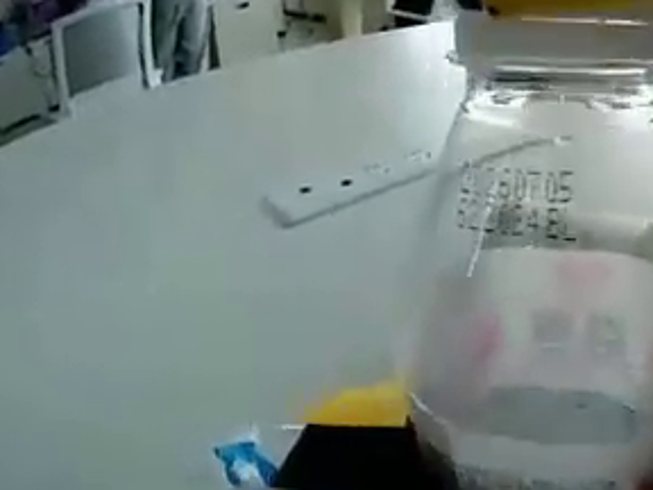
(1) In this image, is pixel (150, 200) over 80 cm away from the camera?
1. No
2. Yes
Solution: 1
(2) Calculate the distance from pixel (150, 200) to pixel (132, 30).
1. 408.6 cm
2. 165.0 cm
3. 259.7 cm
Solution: 2
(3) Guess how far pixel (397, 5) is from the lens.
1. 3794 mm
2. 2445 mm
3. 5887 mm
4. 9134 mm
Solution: 2
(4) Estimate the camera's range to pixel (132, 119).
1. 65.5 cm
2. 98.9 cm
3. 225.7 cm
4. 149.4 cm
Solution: 1
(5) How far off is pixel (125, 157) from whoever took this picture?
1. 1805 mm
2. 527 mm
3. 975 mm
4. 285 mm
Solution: 2
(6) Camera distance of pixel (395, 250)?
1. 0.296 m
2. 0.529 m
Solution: 1
